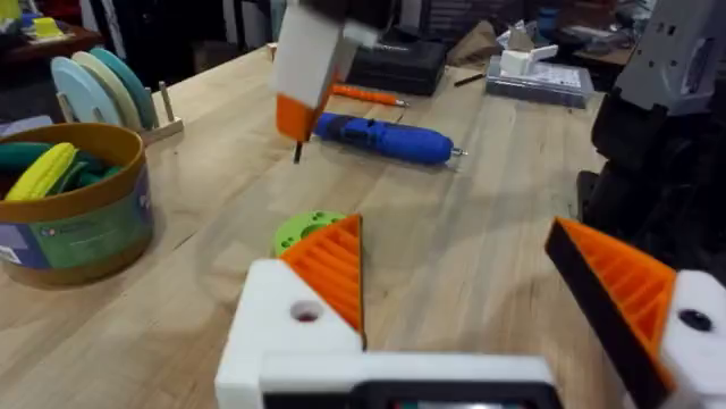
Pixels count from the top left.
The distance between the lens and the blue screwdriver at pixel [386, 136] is 0.560 metres.
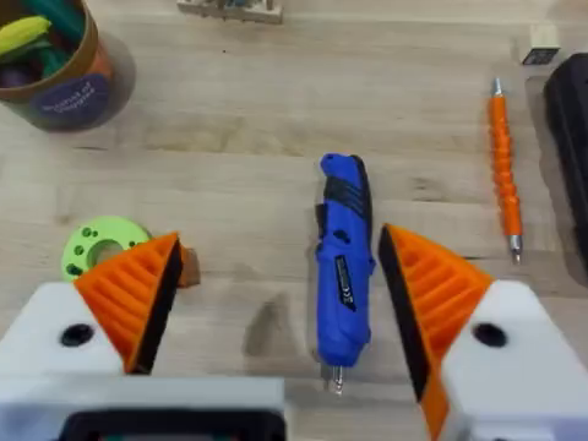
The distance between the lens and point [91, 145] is 0.487 metres.
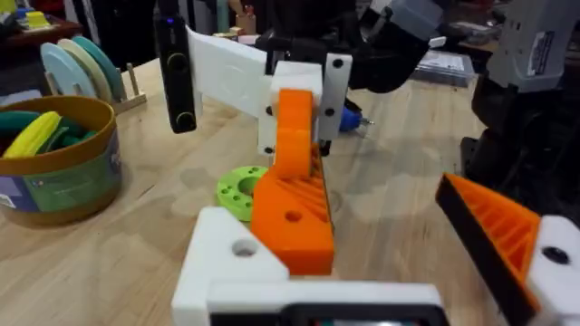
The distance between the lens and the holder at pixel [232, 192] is 0.398 metres.
